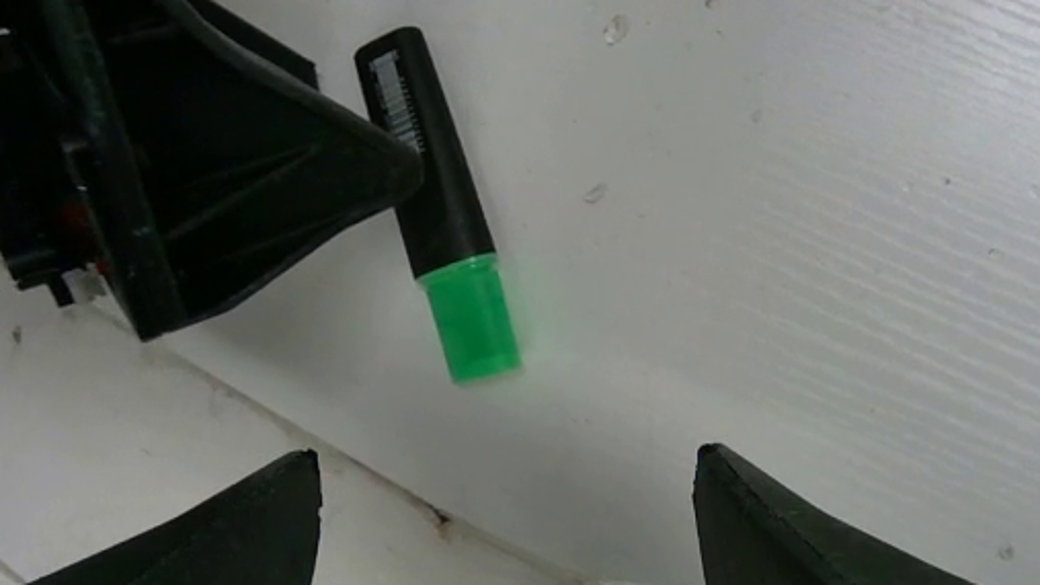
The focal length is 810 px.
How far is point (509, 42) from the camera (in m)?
0.241
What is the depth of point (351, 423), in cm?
27.9
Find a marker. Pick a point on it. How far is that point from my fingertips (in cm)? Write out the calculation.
Where the fingertips would meet: pixel (506, 464), depth ≈ 14.9 cm
Marker: pixel (442, 220), depth ≈ 24.1 cm
Ahead = object depth − fingertip depth = 24.1 − 14.9 = 9.2 cm
Right of the fingertips ≈ -2.3 cm
Down from the fingertips ≈ -6.0 cm
Distance = √(ahead² + right² + down²) = √(9.2² + (-2.3)² + (-6.0)²) = 11.2 cm
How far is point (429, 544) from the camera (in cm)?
27.4
